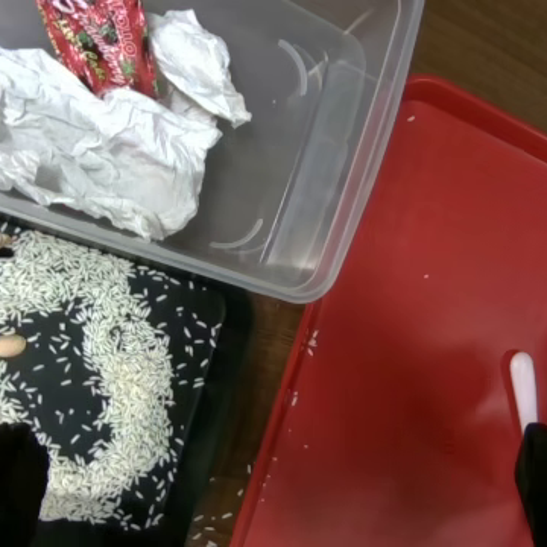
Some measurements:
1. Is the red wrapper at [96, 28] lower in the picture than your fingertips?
No.
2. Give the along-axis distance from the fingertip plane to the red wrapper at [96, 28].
Ignoring sideways offset, the red wrapper at [96, 28] is ahead of the fingertips along the approach axis by 0.231m.
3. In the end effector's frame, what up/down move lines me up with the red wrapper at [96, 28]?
The up/down move of the end effector in its own frame that lines it up with the red wrapper at [96, 28] is 0.076m up.
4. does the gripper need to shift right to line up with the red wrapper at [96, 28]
No.
